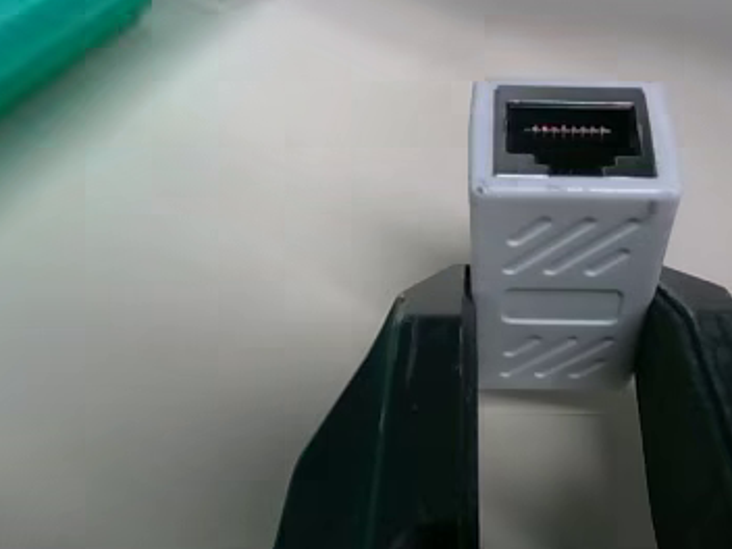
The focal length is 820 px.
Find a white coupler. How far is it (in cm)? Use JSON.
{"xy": [568, 227], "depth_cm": 8.2}
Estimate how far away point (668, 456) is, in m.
0.080
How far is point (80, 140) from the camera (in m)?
0.146
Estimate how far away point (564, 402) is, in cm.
10.4
